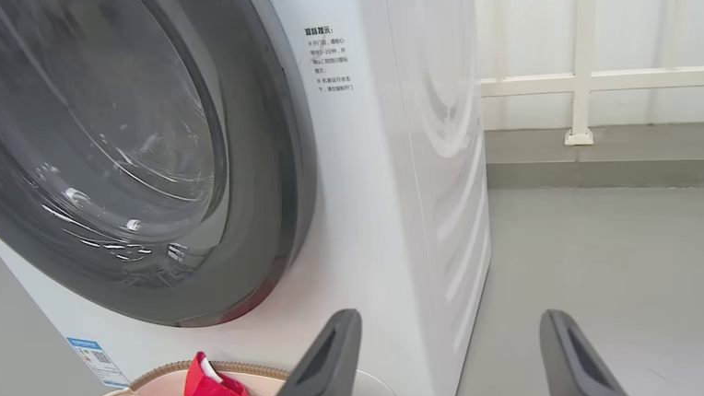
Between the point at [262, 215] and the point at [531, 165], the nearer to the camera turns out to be the point at [262, 215].
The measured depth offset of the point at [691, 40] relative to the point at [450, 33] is five hundred thirty-six millimetres.
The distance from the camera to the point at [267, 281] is four hundred seventy-eight millimetres.
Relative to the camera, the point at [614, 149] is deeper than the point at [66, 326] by four hundred sixteen millimetres.
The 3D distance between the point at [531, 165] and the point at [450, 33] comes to seven hundred nineteen millimetres.
